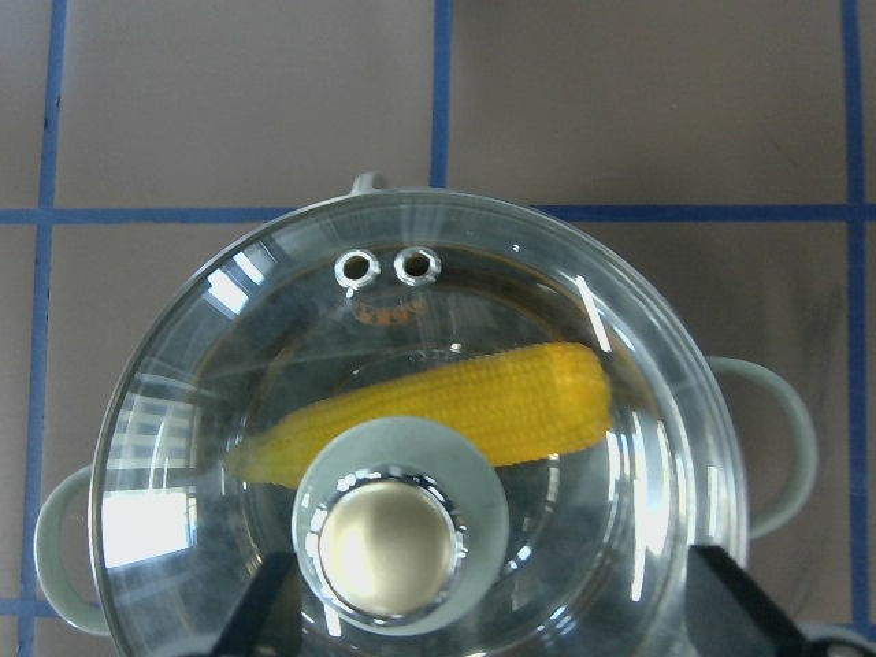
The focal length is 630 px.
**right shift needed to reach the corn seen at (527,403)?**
yes

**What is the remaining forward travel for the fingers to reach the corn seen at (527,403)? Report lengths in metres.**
Close to 0.114 metres.

